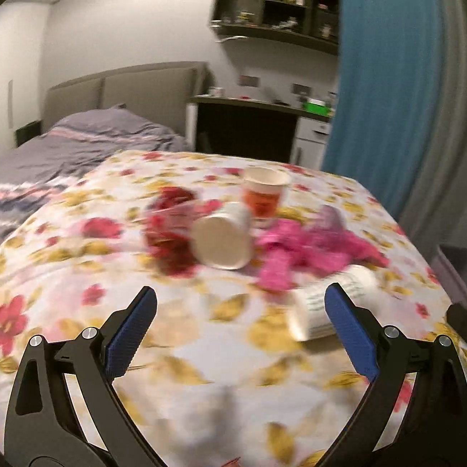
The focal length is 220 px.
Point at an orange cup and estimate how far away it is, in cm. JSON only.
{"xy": [264, 185], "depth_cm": 29.7}
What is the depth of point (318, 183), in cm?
55.6
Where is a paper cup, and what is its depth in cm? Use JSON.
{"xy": [222, 244], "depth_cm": 24.9}
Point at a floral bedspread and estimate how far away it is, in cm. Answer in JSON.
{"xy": [218, 385], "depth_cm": 14.8}
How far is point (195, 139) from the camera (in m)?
1.374
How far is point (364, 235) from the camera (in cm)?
36.9
